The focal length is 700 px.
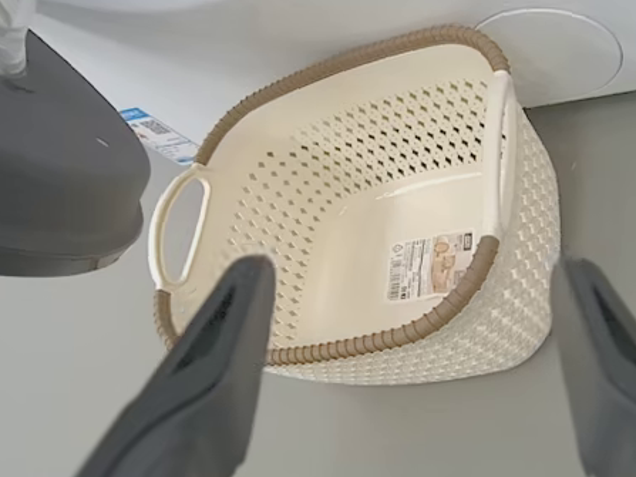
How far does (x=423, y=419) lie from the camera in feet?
1.813

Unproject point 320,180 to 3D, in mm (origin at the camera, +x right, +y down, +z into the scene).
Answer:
(3, -56, 682)

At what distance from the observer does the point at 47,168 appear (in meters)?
0.271

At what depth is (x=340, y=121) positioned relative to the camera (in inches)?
24.27

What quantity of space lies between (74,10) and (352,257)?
325mm

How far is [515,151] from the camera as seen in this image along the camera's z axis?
1.368ft

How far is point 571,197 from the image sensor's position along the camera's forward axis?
54.4 cm

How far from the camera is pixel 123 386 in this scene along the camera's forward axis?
2.682 feet

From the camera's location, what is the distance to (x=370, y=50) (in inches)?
21.23

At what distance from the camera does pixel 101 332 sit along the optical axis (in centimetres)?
89.3

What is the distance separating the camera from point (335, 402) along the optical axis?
61.9 cm

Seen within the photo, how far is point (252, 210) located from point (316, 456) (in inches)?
8.92

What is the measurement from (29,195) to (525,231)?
11.51 inches

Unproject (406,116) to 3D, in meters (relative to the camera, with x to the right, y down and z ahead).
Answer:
(0.074, -0.103, 0.588)

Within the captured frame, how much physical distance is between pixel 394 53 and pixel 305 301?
10.27 inches

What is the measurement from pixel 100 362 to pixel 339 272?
0.356 meters

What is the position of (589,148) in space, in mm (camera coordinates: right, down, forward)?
(220, -72, 550)

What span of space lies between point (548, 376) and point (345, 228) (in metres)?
0.265
